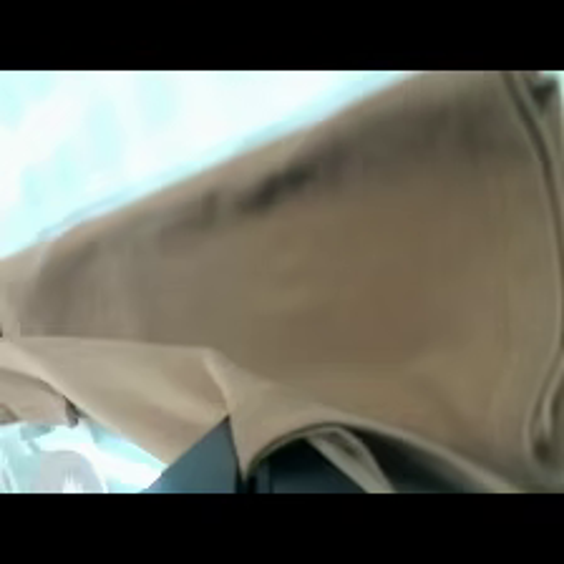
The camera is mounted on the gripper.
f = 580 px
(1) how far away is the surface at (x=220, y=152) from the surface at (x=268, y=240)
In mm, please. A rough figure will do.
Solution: 57 mm
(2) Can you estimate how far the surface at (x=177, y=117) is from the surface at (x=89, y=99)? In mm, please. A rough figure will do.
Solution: 111 mm
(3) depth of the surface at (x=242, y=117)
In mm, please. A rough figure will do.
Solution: 307 mm
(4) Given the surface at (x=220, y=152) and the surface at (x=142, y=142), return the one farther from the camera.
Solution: The surface at (x=142, y=142)
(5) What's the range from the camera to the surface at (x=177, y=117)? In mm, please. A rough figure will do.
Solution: 349 mm
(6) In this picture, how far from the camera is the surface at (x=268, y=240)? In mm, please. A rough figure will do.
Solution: 324 mm
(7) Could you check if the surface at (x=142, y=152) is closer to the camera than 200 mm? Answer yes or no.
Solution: No
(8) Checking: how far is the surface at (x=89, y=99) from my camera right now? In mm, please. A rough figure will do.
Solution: 424 mm
